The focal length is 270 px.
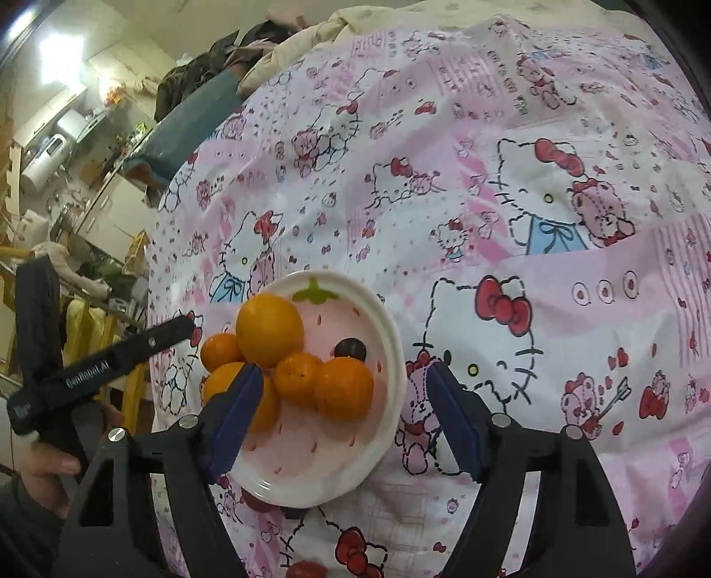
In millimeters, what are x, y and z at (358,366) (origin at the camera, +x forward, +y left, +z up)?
(173, -9, -45)

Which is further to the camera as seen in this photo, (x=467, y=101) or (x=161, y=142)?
(x=161, y=142)

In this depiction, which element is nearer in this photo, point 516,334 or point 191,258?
point 516,334

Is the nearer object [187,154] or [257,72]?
[187,154]

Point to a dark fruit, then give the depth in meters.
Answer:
(350, 348), 0.200 meters

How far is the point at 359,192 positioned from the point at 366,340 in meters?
0.146

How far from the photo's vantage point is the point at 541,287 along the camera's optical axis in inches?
5.77

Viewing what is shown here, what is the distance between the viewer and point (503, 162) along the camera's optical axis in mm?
202

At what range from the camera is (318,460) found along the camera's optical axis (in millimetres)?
183

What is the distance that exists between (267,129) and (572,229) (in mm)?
488

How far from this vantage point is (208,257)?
13.68 inches

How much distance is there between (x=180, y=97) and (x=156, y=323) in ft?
2.286

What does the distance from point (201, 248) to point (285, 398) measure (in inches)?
11.04

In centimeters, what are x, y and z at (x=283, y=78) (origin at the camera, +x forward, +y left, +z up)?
(45.0, 13.4, 47.7)

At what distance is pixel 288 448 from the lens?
201 mm

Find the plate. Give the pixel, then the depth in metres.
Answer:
(391,329), 0.179 metres

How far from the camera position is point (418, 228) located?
0.219 meters

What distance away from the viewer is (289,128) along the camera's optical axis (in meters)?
0.358

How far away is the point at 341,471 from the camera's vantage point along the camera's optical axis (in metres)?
0.159
